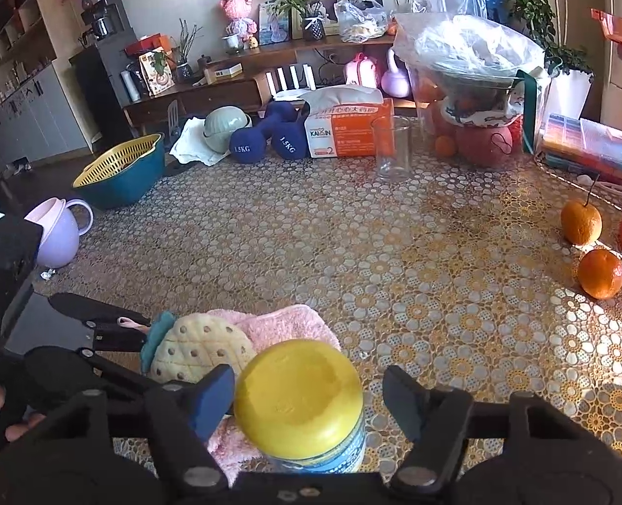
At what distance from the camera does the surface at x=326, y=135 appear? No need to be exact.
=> 0.53 m
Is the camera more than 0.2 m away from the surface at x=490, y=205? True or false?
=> true
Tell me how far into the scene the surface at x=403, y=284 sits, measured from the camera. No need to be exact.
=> 0.34 m
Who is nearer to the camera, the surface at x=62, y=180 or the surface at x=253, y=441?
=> the surface at x=253, y=441
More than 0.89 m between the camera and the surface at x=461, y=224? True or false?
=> false
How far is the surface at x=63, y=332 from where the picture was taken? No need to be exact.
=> 0.19 m
